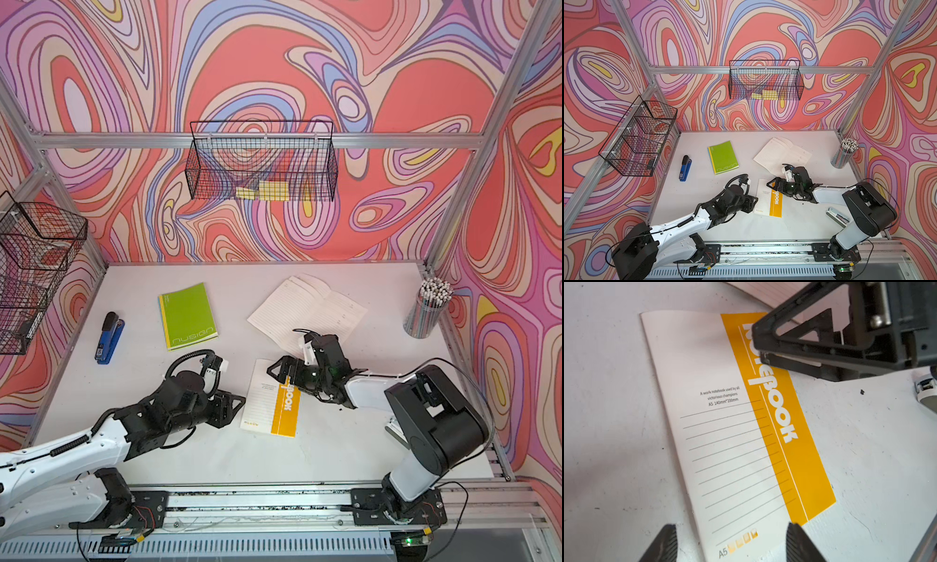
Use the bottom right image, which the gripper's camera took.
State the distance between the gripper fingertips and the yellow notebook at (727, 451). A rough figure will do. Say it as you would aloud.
Ten centimetres.

